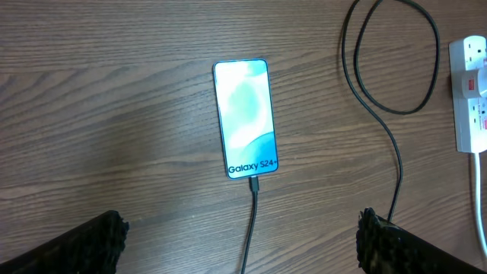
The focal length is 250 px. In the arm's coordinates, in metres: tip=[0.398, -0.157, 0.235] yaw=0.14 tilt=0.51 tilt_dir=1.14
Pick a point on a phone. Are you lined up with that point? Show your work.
Phone: at (242, 83)
Going straight down, the gripper lands at: (189, 156)
Gap right in the picture ≈ 0.067 m
Gap up in the picture ≈ 0.099 m
Picture right, in the arm's axes = (cos(yaw), sin(yaw)) = (cos(0.14), sin(0.14)) = (0.990, 0.140)
Picture up, in the arm's axes = (-sin(yaw), cos(yaw)) = (-0.140, 0.990)
Move = gap right × picture right + gap up × picture up = 0.067 × (0.990, 0.140) + 0.099 × (-0.140, 0.990) = (0.052, 0.107) m
Target = tip + move = (0.398, -0.157) + (0.052, 0.107) = (0.450, -0.050) m
Distance to move = √(0.052² + 0.107²) = 0.119 m
Lined up (within 0.02 m)? 0.119 ≥ 0.02, so no
